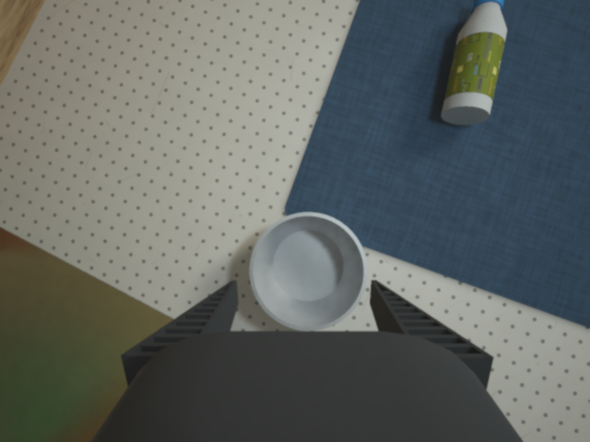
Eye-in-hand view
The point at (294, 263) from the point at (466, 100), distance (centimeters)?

25.7

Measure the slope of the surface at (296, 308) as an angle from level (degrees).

66

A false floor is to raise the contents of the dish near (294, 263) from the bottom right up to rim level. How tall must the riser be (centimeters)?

5.2

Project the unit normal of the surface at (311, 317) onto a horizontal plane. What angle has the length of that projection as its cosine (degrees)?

12

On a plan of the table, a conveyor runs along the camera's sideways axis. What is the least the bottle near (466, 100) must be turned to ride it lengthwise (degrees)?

77

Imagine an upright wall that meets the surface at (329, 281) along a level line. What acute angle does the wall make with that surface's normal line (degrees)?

0

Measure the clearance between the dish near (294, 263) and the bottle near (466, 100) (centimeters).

17.3

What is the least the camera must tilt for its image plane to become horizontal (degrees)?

3

